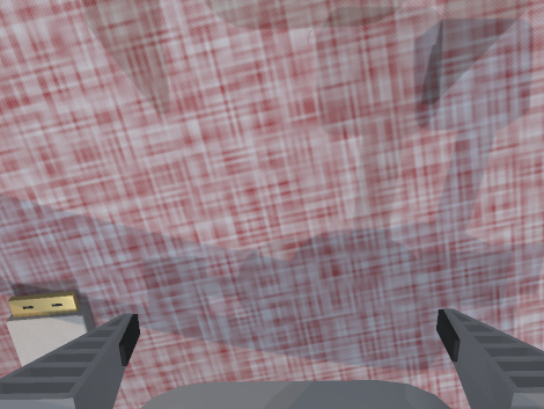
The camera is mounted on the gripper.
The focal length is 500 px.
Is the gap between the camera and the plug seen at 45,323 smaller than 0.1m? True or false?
False.
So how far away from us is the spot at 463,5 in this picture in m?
Approximately 0.203m.
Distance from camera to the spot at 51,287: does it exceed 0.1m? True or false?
True.
